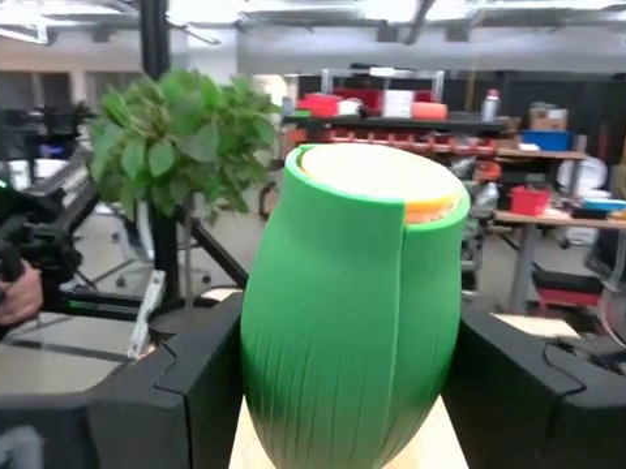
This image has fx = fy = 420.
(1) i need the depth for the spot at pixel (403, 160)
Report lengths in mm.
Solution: 82 mm
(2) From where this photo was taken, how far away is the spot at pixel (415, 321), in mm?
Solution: 72 mm
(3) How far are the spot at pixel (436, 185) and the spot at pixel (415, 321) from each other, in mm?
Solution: 23 mm
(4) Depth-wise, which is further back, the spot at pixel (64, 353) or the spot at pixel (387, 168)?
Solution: the spot at pixel (64, 353)
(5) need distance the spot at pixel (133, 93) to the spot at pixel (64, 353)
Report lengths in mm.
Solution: 2002 mm
